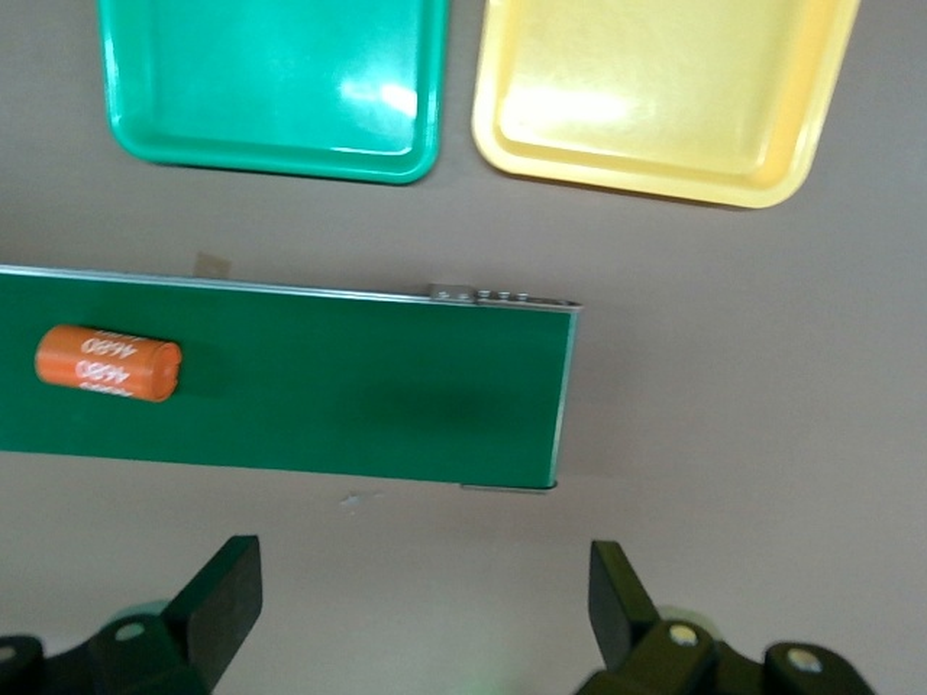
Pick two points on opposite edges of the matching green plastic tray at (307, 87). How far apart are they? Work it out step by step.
Real span ≈ 25.3 cm
Opposite edges: (106, 91), (441, 91)
Span in pixels = 441 − 106 = 335 px
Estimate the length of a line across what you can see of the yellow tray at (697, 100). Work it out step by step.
Real span ≈ 26.7 cm
Opposite edges: (475, 103), (827, 103)
Span in pixels = 827 − 475 = 352 px
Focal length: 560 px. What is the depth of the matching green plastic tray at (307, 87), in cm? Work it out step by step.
Distance from the camera = focal length × real span / span in pixels = 560 × 25.3 / 335 = 42.3 cm
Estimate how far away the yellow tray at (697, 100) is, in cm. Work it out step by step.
Distance from the camera = focal length × real span / span in pixels = 560 × 26.7 / 352 = 42.5 cm
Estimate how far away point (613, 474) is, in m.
0.538
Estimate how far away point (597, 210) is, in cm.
46.7
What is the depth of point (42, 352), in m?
0.408
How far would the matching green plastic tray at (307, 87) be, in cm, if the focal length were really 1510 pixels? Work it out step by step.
Distance from the camera = focal length × real span / span in pixels = 1510 × 25.3 / 335 = 114.0 cm
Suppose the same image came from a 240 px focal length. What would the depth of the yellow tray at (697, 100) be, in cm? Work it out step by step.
Distance from the camera = focal length × real span / span in pixels = 240 × 26.7 / 352 = 18.2 cm
